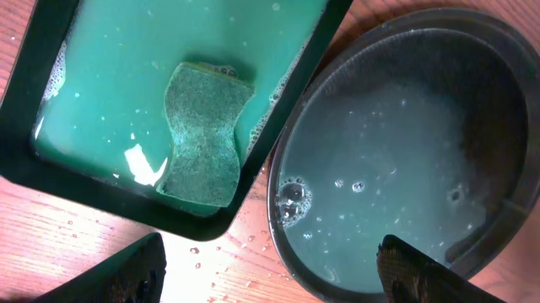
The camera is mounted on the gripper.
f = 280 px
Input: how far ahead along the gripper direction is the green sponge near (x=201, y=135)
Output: About 0.142m.
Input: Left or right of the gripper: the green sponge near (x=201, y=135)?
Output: Left.
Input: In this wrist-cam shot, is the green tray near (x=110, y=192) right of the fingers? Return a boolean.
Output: False
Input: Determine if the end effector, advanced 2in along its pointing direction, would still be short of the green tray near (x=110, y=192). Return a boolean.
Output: True
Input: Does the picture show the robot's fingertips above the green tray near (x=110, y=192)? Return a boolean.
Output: False.
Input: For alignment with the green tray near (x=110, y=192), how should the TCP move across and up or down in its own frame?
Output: 0.145m left / 0.067m down.
